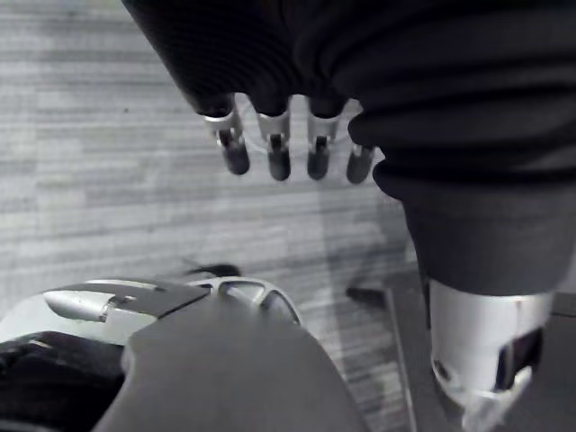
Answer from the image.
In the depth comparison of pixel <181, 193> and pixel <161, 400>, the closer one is pixel <161, 400>.
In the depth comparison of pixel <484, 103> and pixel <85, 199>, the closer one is pixel <484, 103>.
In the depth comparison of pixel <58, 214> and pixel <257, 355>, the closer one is pixel <257, 355>.
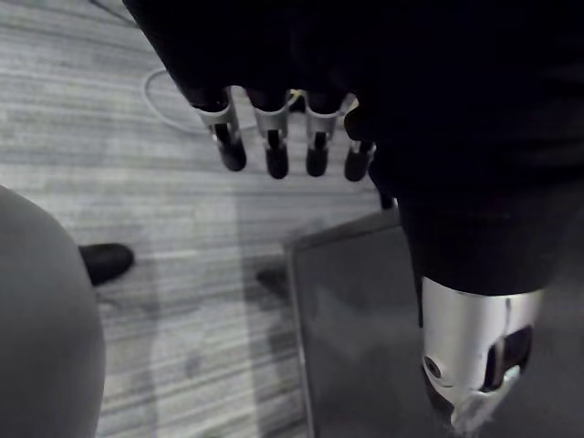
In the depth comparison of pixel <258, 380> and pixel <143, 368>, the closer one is pixel <143, 368>.
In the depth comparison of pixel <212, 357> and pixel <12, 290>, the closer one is pixel <12, 290>.
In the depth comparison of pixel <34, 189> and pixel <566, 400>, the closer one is pixel <566, 400>.
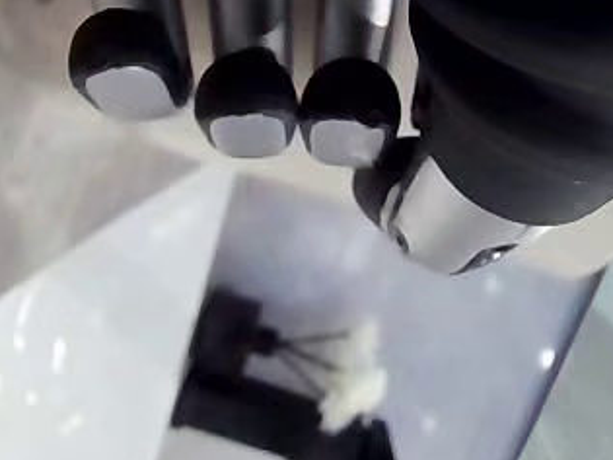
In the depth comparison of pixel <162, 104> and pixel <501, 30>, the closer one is pixel <501, 30>.
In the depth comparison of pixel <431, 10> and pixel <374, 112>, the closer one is pixel <431, 10>.
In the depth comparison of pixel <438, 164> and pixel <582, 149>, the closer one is pixel <582, 149>.
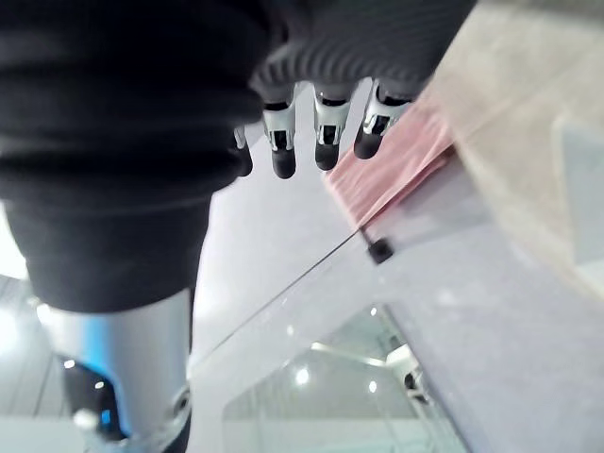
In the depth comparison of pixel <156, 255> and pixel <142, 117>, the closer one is pixel <142, 117>.
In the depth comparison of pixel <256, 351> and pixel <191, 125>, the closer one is pixel <191, 125>.
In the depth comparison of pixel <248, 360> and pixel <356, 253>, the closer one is pixel <356, 253>.
